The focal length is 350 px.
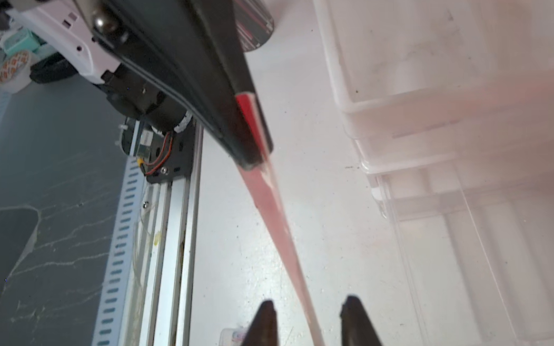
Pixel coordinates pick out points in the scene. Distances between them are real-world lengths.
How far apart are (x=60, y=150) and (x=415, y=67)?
0.64 m

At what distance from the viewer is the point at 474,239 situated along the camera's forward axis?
36.2 cm

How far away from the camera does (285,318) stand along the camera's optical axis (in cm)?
41.4

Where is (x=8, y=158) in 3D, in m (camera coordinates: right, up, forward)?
(-0.491, 0.033, 0.711)

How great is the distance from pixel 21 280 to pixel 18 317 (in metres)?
0.05

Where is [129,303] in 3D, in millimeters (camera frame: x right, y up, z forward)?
(-181, -147, 496)

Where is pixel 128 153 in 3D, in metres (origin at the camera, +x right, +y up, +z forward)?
(-0.234, 0.035, 0.598)

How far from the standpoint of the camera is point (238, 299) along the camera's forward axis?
1.450 ft

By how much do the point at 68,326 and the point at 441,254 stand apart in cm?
47.3

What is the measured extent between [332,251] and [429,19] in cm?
26.3

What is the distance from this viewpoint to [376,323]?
14.79 inches

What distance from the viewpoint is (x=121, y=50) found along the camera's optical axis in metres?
0.12

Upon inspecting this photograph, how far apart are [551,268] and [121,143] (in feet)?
1.98

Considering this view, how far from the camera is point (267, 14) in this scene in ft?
1.84

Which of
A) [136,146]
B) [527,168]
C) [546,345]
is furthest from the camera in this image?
[136,146]

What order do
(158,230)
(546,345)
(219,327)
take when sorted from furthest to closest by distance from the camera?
1. (158,230)
2. (219,327)
3. (546,345)

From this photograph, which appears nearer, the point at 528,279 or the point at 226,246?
the point at 528,279

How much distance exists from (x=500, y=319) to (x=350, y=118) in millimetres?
257

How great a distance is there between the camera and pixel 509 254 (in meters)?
0.35

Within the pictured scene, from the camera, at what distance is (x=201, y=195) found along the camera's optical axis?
51.4cm

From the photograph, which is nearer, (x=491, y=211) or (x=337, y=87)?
(x=337, y=87)

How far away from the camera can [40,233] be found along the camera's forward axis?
604 millimetres

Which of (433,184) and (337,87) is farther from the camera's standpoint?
(433,184)
